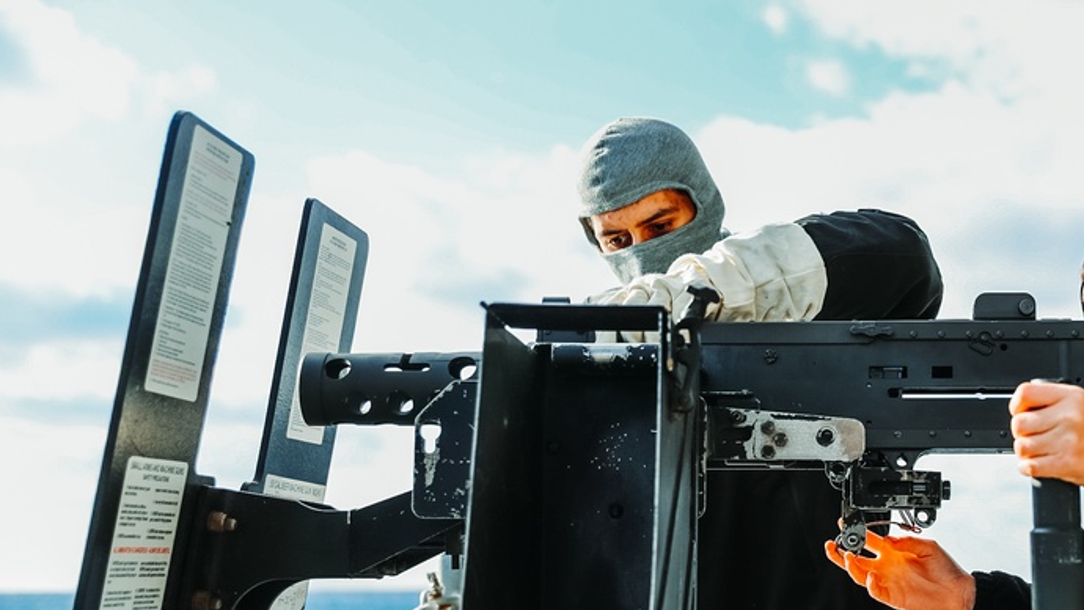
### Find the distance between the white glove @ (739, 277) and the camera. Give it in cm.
I'd estimate 262.5 centimeters.

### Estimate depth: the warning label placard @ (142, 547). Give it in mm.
The depth is 2436 millimeters.

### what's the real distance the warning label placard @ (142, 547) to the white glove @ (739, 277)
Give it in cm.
That's roughly 85.4 centimeters.

